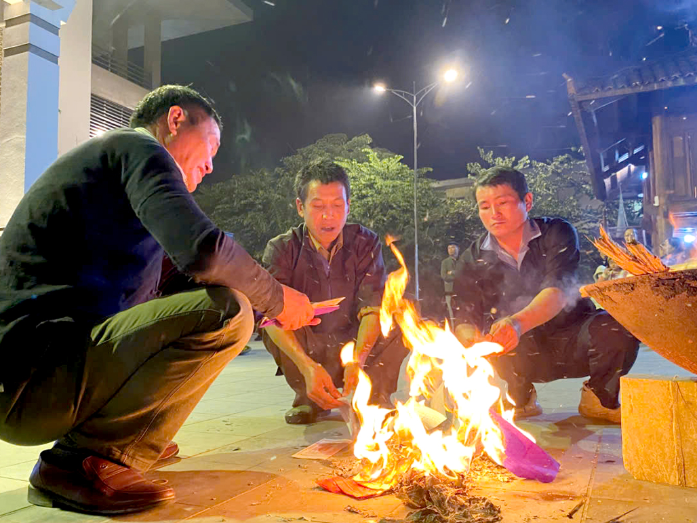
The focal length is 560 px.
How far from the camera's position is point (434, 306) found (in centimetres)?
2208

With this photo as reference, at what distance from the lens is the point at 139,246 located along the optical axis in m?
2.23

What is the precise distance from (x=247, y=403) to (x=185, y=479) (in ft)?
7.15

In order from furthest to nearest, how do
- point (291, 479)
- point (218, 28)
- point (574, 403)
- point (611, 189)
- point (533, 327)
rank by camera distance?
point (218, 28) → point (611, 189) → point (574, 403) → point (533, 327) → point (291, 479)

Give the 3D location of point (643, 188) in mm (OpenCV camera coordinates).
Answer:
(7298, -1792, 13747)

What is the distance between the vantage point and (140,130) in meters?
2.34

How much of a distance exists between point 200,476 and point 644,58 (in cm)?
1064

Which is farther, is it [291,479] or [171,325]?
[291,479]

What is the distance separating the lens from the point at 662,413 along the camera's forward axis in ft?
7.35

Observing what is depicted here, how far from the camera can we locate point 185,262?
194 cm

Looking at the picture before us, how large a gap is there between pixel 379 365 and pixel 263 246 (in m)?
18.8

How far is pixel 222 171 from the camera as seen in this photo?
84.6 ft

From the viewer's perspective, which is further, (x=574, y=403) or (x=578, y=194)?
(x=578, y=194)

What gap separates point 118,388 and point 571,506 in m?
1.66

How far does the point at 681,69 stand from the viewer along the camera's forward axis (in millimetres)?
9350

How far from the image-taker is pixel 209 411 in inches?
166

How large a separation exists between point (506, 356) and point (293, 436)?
4.76 ft

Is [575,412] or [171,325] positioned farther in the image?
[575,412]

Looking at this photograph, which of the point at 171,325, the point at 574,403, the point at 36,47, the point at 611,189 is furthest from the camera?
the point at 611,189

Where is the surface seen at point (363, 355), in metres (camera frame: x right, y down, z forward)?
(0.10, 0.60, 3.59)

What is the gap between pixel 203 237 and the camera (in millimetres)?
1935

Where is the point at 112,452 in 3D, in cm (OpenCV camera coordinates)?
(-86, 70, 207)

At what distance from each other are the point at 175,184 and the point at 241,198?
20.7m
